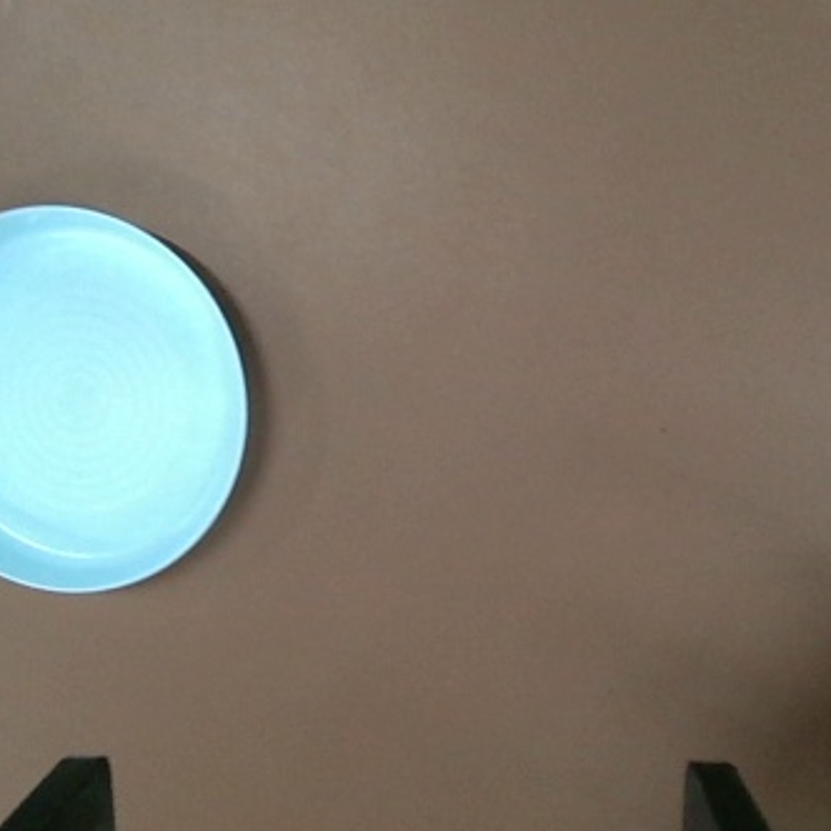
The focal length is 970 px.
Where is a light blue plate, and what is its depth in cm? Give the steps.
Position in the image: (63, 406)
Opposite edges: (63, 209), (63, 589)
Apparent span = 589 - 209 = 380 px
Physical span: about 18.5 cm
Depth = focal length * physical span / apparent span = 970 * 18.5 / 380 = 47.2 cm
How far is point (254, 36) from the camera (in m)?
0.446
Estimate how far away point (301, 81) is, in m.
0.447
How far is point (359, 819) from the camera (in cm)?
49.6
